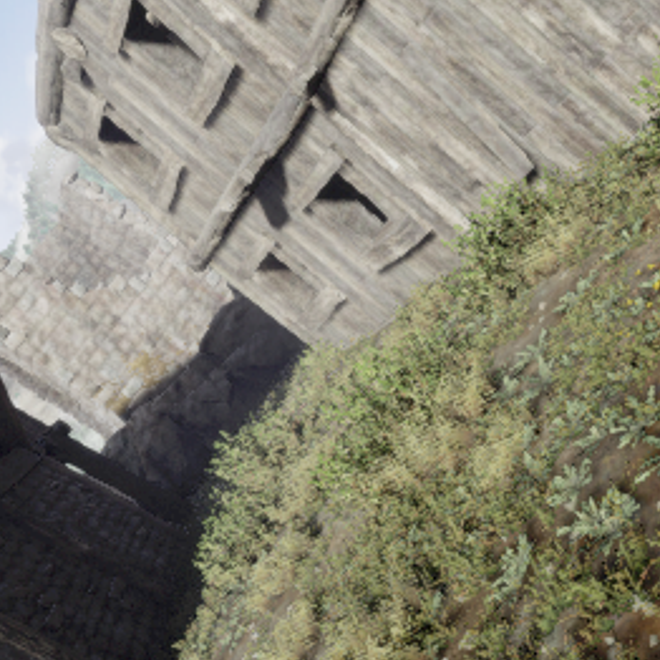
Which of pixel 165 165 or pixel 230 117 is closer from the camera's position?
pixel 230 117

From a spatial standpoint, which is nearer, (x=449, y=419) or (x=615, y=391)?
(x=615, y=391)

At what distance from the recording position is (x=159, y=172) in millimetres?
11610

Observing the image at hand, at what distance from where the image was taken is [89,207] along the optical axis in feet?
91.8

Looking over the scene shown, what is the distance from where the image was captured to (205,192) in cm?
1147

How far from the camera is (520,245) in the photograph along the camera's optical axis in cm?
692

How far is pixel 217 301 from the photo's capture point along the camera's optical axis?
85.4 feet

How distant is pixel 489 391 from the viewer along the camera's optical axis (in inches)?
227

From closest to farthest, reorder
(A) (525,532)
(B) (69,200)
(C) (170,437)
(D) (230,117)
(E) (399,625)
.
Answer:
(A) (525,532)
(E) (399,625)
(D) (230,117)
(C) (170,437)
(B) (69,200)

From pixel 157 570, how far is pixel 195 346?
13.7m

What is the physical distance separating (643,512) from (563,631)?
0.66m

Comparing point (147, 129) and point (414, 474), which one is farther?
point (147, 129)

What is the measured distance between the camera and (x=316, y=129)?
9249mm

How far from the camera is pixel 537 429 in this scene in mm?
5037

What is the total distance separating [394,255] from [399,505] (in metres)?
4.74

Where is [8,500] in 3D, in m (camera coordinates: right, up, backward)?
(-4.41, -2.43, -11.44)

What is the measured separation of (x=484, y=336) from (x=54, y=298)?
20.0 m

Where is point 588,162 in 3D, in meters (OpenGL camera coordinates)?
(2.40, 1.51, -7.45)

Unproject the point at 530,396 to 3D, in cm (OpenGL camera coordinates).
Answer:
(135, -46, -526)

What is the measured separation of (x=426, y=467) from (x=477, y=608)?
1.73m

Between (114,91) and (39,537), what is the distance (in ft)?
19.4

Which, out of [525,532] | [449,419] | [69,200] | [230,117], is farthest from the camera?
[69,200]

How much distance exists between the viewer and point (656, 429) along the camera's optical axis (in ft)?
12.7
